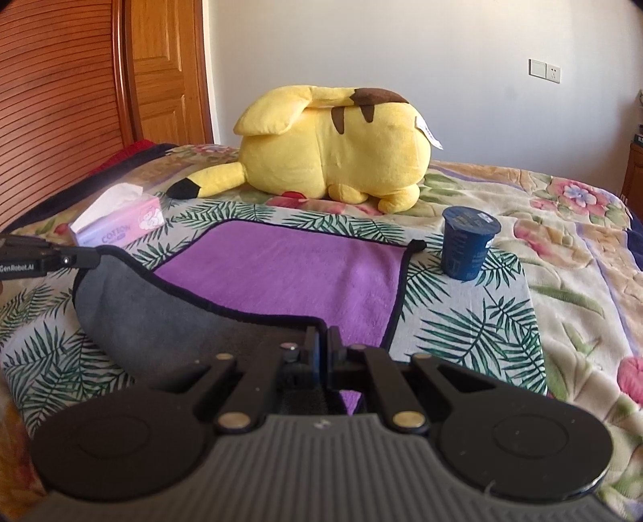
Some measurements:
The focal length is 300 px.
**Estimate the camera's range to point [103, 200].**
~35 centimetres

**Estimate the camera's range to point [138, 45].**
~101 centimetres

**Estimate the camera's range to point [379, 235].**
~40 centimetres

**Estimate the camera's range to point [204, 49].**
~143 centimetres

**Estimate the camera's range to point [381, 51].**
~117 centimetres

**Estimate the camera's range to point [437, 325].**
~26 centimetres

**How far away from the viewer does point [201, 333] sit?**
~17 centimetres

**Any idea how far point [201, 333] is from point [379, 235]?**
~29 centimetres

